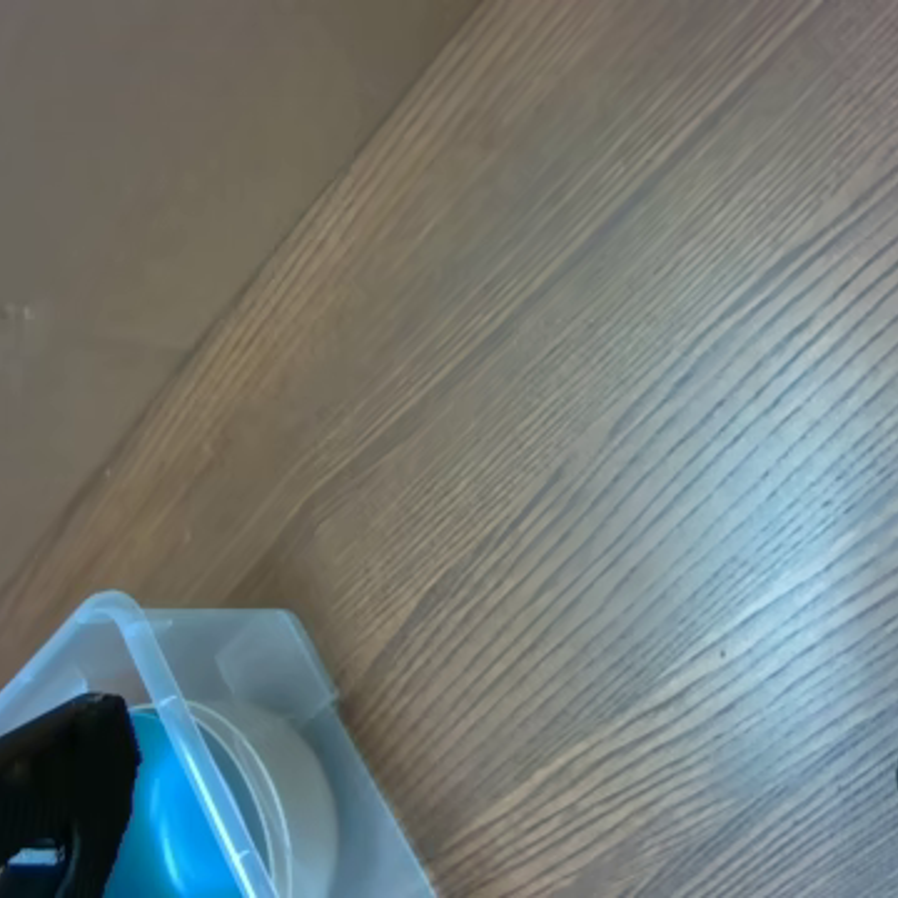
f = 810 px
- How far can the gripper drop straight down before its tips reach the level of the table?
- 32.6 centimeters.
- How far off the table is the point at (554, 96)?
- 0.0 centimeters.
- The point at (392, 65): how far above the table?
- 1.9 centimeters.
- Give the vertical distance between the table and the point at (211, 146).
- 8.8 centimeters.
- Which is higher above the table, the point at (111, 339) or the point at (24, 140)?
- The point at (24, 140).
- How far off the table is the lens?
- 41.2 centimeters.
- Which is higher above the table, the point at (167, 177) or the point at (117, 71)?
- The point at (117, 71).
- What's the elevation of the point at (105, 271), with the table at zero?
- 9.7 centimeters.
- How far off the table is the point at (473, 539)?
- 0.0 centimeters.
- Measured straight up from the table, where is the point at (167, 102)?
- 12.6 centimeters.
